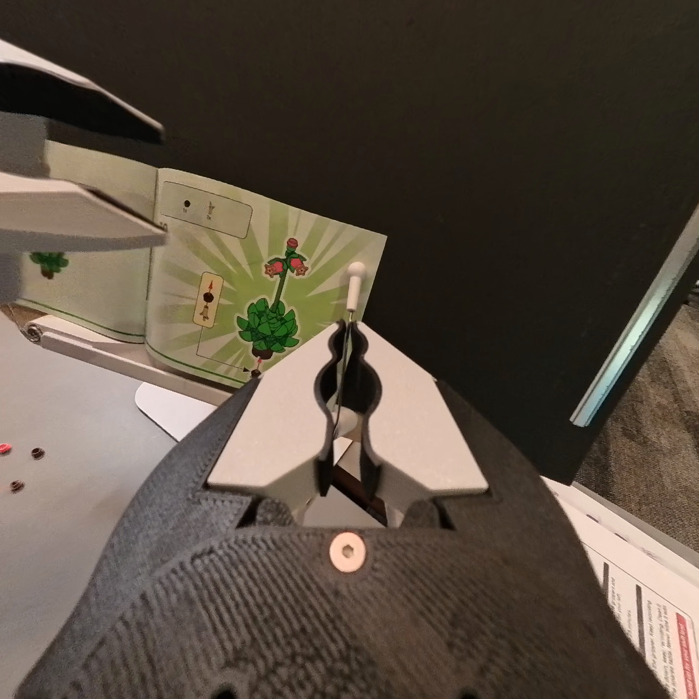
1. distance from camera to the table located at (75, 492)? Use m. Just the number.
0.243
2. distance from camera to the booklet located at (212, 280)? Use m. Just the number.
0.157
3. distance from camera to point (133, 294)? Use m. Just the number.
0.179
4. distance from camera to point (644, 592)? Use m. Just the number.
0.262
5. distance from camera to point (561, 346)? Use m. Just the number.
0.144
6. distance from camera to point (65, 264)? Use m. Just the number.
0.180
